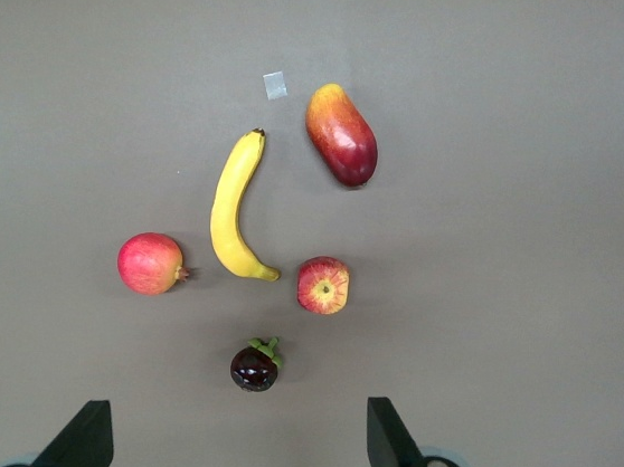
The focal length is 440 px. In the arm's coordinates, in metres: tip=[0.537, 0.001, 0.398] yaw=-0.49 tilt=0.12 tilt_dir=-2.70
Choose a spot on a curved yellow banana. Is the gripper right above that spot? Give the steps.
Curved yellow banana: pixel (233, 250)
Spot straight below the gripper: (285, 234)
Offset right in the image ≈ -0.062 m
Offset up in the image ≈ -0.015 m
Image right, in the arm's axes = (cos(yaw), sin(yaw)) = (cos(-0.49), sin(-0.49)) = (0.882, -0.471)
Image up, in the arm's axes = (-sin(yaw), cos(yaw)) = (0.471, 0.882)
Move = offset right × image right + offset up × image up = -0.062 × (0.882, -0.471) + (-0.015) × (0.471, 0.882) = (-0.062, 0.016) m
Goal = tip + move = (0.537, 0.001) + (-0.062, 0.016) = (0.475, 0.017) m
Length of the move = √((-0.062)² + 0.016²) = 0.064 m
Lined up (within 0.02 m)? 0.064 ≥ 0.02, so no
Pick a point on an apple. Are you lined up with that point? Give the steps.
Apple: pixel (322, 295)
Spot straight below the gripper: (285, 234)
Offset right in the image ≈ 0.045 m
Offset up in the image ≈ -0.062 m
Image right, in the arm's axes = (cos(yaw), sin(yaw)) = (cos(-0.49), sin(-0.49)) = (0.882, -0.471)
Image up, in the arm's axes = (-sin(yaw), cos(yaw)) = (0.471, 0.882)
Move = offset right × image right + offset up × image up = 0.045 × (0.882, -0.471) + (-0.062) × (0.471, 0.882) = (0.010, -0.076) m
Goal = tip + move = (0.537, 0.001) + (0.010, -0.076) = (0.547, -0.075) m
Length of the move = √(0.010² + (-0.076)²) = 0.077 m
Lined up (within 0.02 m)? 0.077 ≥ 0.02, so no
